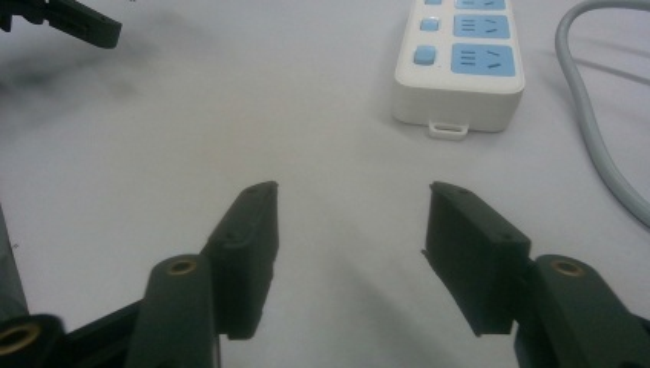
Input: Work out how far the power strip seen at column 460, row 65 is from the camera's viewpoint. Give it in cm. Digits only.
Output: 19.1
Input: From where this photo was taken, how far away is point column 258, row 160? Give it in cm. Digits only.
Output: 19.6
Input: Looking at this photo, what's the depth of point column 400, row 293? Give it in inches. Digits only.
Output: 5.4
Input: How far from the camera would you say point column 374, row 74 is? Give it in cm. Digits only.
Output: 24.3
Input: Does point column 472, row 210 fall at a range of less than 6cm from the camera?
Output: Nope.
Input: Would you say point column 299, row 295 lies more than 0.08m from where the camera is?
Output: Yep.
